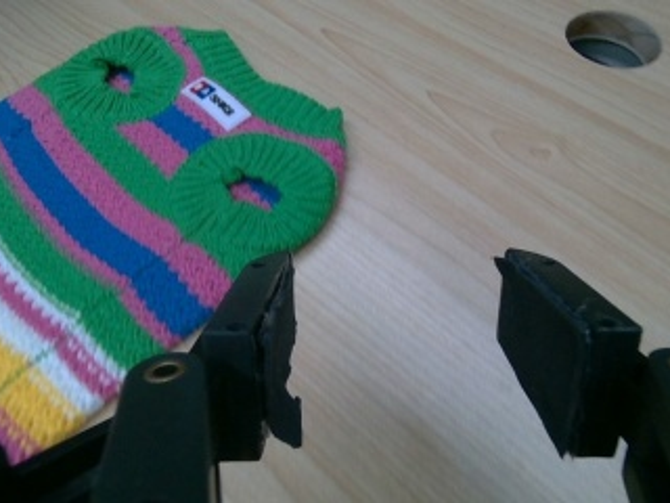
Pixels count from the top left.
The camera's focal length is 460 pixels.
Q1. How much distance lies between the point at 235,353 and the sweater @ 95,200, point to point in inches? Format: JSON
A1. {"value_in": 6.2}

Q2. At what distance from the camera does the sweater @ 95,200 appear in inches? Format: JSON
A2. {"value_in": 7.7}

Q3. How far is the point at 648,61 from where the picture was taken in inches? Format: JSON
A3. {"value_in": 9.1}

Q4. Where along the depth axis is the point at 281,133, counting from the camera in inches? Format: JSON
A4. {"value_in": 8.2}

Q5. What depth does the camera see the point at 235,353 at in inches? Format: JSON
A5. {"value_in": 2.8}

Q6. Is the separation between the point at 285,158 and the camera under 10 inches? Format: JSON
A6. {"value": true}

